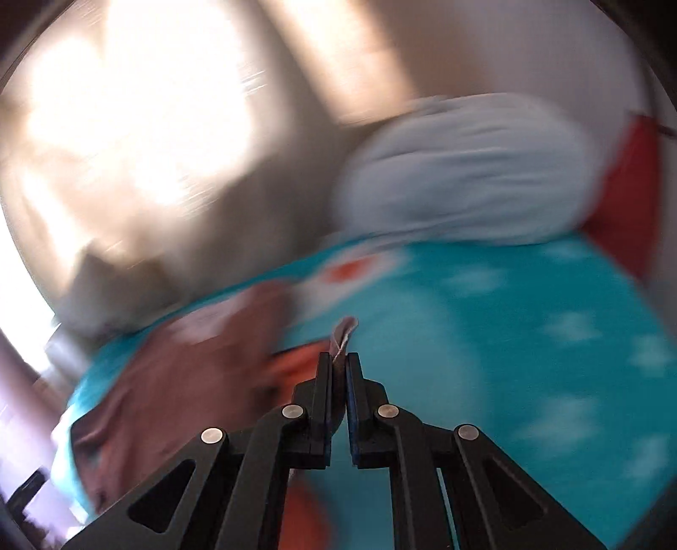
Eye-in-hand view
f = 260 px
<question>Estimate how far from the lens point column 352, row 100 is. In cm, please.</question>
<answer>34.7cm.</answer>
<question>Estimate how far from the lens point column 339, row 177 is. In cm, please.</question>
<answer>41.8cm.</answer>
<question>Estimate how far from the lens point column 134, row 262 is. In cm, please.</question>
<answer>41.3cm.</answer>
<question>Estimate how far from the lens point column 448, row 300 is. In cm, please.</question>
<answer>21.6cm.</answer>
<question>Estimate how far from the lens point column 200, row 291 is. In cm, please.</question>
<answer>50.6cm.</answer>
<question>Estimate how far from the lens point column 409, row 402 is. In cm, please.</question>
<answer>15.0cm.</answer>
